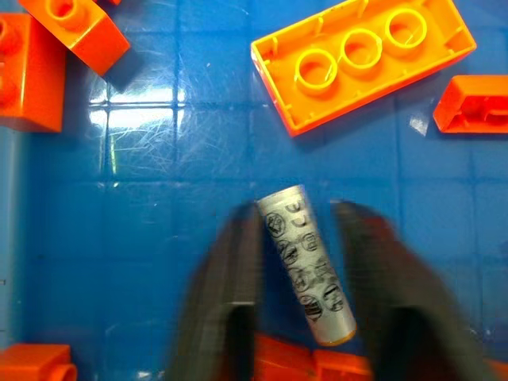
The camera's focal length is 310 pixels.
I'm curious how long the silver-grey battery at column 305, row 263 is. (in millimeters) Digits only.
51
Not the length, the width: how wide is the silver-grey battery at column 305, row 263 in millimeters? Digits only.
14
